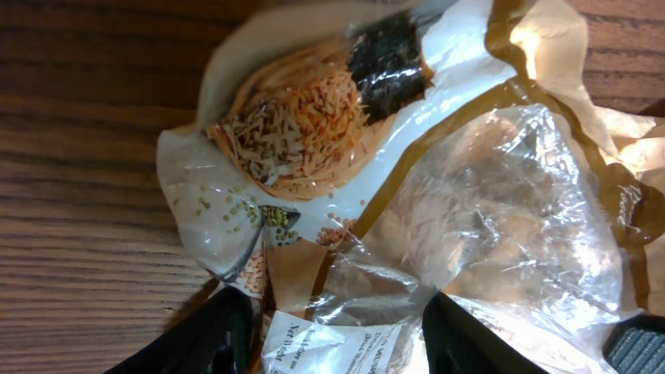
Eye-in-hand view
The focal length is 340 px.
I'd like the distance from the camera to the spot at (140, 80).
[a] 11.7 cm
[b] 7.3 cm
b
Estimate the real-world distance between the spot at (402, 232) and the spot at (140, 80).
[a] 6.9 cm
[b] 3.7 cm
a
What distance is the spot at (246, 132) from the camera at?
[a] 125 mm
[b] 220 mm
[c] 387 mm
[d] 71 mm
d
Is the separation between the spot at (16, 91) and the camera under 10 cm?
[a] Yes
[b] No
a
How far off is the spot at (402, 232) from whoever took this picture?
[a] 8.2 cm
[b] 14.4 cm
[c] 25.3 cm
a
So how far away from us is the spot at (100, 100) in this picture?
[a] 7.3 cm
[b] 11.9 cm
a
